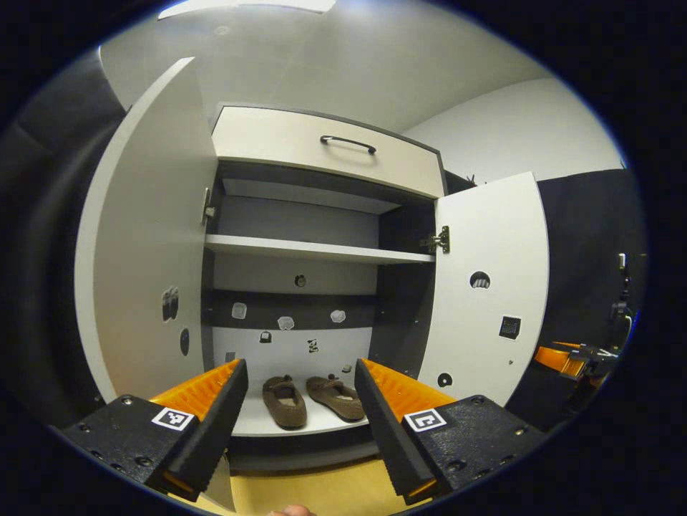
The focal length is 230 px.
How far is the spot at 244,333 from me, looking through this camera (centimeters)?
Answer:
54.6
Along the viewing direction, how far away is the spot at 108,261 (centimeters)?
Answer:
6.9
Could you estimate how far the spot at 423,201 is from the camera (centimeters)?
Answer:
50.1
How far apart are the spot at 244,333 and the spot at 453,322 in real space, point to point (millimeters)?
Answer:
519
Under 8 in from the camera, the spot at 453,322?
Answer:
Nope
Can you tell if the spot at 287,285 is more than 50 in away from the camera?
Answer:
Nope
